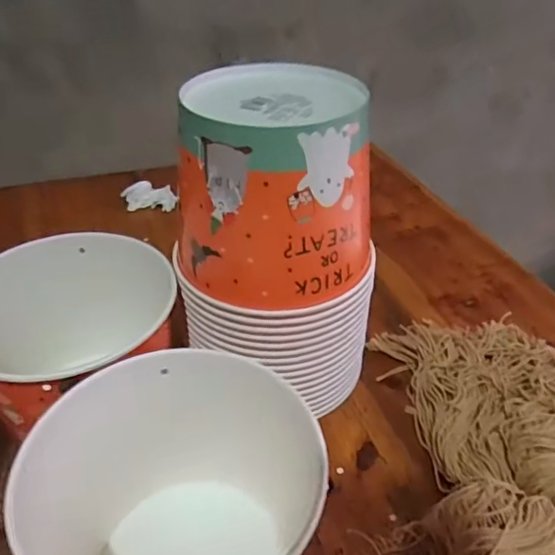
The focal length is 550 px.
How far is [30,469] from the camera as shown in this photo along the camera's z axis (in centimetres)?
29.7

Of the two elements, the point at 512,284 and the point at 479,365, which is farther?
the point at 512,284

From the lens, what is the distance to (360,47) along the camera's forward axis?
0.877 metres

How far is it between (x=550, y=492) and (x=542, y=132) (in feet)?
3.048

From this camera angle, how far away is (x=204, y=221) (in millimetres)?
380

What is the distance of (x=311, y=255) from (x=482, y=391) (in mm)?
190

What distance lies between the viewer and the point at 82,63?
0.744 m

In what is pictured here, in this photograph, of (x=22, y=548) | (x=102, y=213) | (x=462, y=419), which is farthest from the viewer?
(x=102, y=213)

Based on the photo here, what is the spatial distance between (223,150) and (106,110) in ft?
1.676

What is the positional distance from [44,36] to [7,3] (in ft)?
0.177

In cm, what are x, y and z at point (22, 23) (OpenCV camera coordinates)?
(-33.2, -33.1, 71.1)

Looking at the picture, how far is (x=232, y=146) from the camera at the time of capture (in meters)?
0.338

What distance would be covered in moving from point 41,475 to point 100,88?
1.994 ft

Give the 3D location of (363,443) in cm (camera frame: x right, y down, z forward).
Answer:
(7.2, 13.9, 45.6)

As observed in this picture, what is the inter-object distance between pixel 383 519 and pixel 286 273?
0.652 feet

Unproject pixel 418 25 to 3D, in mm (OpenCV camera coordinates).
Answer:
(235, -422, 912)

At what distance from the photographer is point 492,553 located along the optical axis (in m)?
0.303

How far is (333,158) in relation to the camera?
35.1 cm

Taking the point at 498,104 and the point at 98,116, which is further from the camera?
the point at 498,104

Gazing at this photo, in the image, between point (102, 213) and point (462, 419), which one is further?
point (102, 213)

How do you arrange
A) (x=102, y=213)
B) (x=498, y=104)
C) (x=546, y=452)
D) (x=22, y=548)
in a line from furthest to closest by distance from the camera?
(x=498, y=104), (x=102, y=213), (x=546, y=452), (x=22, y=548)

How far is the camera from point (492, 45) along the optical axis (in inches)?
37.53

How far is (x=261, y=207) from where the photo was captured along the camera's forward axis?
0.355m
